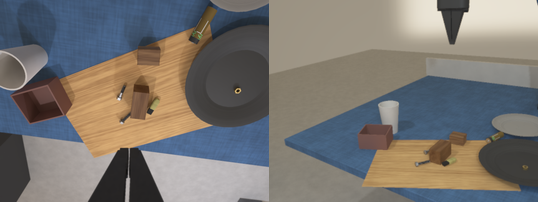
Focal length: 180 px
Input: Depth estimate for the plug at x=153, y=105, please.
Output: 45.8 cm
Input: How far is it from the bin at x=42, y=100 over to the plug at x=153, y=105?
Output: 28.6 cm
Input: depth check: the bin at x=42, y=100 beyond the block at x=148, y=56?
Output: yep
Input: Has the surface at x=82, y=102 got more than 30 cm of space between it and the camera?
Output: yep
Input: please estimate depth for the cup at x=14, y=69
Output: 38.0 cm
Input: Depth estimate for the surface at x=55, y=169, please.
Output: 152.2 cm
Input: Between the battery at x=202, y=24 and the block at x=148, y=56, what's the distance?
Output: 12.0 cm
